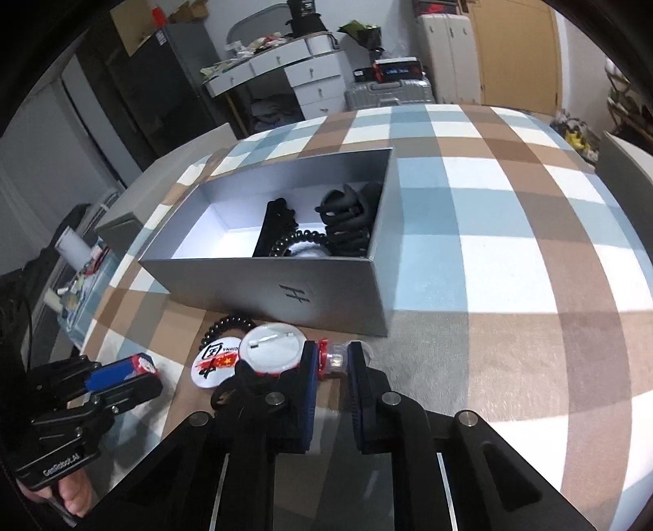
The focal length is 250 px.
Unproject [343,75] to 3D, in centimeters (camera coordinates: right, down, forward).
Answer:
(6.0, -128.3, 116.0)

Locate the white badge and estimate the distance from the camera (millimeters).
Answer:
(272, 347), 140 millimeters

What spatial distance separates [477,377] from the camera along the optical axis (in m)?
0.11

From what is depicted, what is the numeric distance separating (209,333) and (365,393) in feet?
0.43

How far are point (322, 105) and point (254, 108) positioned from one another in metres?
0.61

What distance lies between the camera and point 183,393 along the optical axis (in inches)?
5.84

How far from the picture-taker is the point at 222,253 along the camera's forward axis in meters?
0.23

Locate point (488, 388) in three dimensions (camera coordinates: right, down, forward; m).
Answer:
(0.079, 0.053, 0.102)

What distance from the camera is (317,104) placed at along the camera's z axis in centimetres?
134.7

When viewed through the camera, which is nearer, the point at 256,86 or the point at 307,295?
the point at 307,295

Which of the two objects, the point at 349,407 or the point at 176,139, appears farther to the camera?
the point at 176,139

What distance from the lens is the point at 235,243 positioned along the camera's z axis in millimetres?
228

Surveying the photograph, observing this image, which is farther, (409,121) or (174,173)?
(174,173)

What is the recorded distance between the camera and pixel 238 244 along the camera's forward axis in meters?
0.23

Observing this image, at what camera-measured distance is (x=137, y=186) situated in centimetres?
50.2

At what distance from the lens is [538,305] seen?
11.6 centimetres

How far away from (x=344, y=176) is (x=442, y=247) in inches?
3.30

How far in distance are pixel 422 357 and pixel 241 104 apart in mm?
2257
